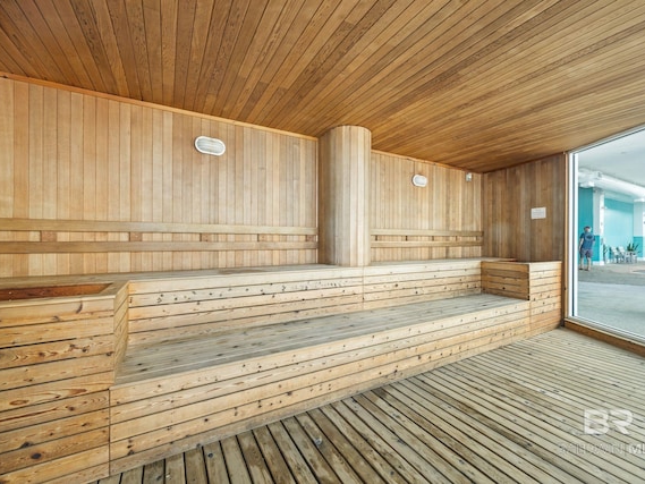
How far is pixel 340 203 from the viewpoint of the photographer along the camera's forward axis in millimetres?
3639

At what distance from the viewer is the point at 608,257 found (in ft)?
29.8

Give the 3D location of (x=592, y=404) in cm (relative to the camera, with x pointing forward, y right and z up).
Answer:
(222, 217, -130)

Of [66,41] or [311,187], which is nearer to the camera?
[66,41]

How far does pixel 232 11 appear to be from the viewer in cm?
182

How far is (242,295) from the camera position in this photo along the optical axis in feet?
9.15

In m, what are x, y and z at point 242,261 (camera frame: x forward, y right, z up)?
(3.59, -0.98, -0.24)

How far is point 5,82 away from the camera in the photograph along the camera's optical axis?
2611 millimetres

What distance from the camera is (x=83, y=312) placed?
1.66 m

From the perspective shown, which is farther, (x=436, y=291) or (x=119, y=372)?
(x=436, y=291)

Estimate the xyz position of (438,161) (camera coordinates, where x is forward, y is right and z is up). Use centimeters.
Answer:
(513, 211, 146)

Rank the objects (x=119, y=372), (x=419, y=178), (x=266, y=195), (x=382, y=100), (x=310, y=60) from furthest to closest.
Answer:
(x=419, y=178)
(x=266, y=195)
(x=382, y=100)
(x=310, y=60)
(x=119, y=372)

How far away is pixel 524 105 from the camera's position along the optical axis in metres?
2.88

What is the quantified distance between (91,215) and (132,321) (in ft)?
4.14

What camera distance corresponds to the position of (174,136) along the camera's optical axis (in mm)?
3246

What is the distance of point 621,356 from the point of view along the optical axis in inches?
124

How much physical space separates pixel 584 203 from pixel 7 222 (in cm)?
1404

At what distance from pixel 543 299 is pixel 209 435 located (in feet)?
15.0

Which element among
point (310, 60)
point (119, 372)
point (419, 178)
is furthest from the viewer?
point (419, 178)

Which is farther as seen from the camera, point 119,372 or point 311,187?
point 311,187

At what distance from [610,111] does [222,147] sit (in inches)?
168

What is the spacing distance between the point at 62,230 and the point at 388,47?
326cm

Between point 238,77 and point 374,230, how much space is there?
282 cm
